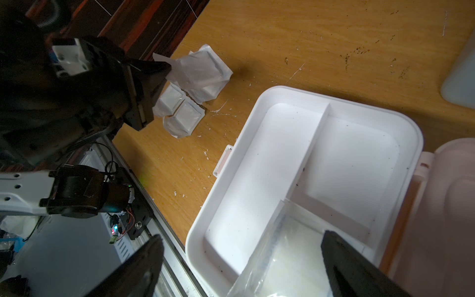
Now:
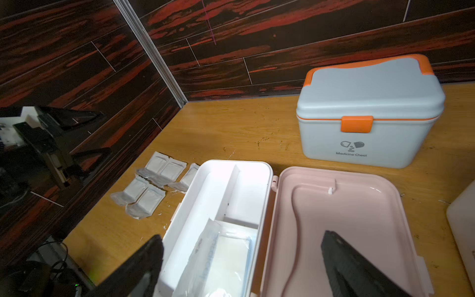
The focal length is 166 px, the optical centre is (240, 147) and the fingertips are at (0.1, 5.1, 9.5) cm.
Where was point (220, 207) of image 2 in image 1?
[295, 177]
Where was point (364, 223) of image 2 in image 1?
out of view
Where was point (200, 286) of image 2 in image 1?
[258, 278]
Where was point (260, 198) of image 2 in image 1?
[378, 182]
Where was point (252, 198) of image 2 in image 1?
[353, 170]
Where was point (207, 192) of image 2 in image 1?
[267, 135]
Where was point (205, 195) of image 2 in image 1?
[264, 141]
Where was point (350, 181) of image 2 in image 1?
out of view
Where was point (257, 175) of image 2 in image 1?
[372, 132]
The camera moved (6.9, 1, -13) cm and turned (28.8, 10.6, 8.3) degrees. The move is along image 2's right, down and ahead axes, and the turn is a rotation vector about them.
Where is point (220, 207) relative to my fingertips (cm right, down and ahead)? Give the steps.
Match in image 1: (295, 177)
Lens distortion: small
Without the rotation = (295, 177) rotated by (-28.8, -10.6, -8.3) degrees = (282, 268)
Shift in x = 282 - 220 = 62 px
Pixels from centre = 282 - 240 = 42 px
Depth = (focal length × move right - pixels from centre × move ahead) / shift = (166 × 6.9 - 42 × (-13)) / 62 = (1145.4 - (-546)) / 62 = 1691.4 / 62 = 27.3 cm
Right of the camera ≈ -3.3 cm
Down from the camera ≈ 9.3 cm
Offset = (right, down, depth) - fingertips = (-3.3, 9.3, 27.3) - (0.1, 5.1, 9.5) = (-3.4, 4.2, 17.8) cm
Between the fingers? no
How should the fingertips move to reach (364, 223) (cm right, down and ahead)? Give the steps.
Match in image 1: out of view, so can't triangulate
Estimated depth ≈ 22.3 cm
Right of the camera ≈ 16.6 cm
Down from the camera ≈ 9.5 cm
Offset = (right, down, depth) - fingertips = (16.6, 9.5, 22.3) - (0.1, 5.1, 9.5) = (16.5, 4.4, 12.8) cm
Between the fingers? no
